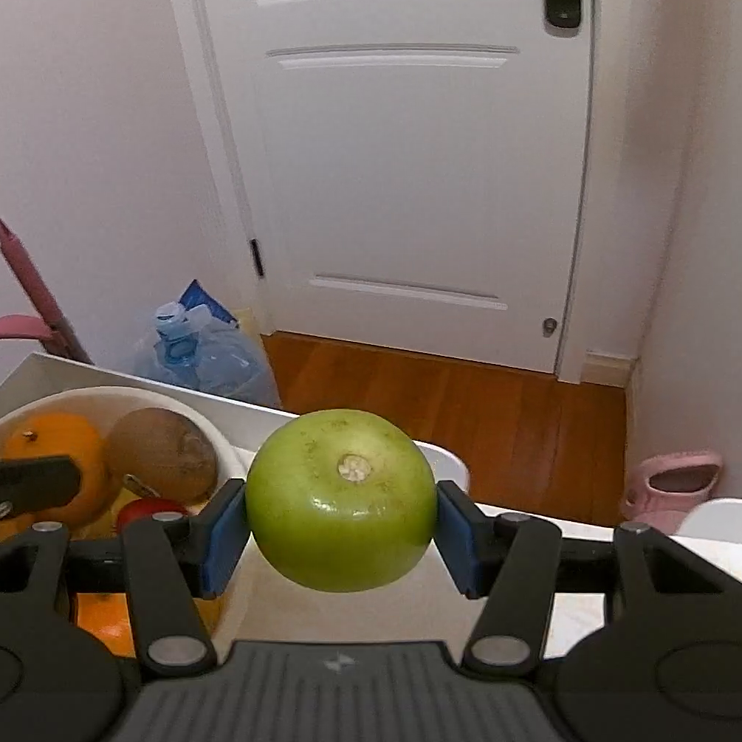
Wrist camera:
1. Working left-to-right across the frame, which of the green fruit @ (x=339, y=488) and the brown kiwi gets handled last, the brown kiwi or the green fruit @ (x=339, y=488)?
the green fruit
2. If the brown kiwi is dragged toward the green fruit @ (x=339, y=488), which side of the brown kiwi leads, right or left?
right
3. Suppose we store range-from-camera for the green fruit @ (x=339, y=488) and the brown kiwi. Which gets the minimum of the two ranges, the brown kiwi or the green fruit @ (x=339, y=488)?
the green fruit
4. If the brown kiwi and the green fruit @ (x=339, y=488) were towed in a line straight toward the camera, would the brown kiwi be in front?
no
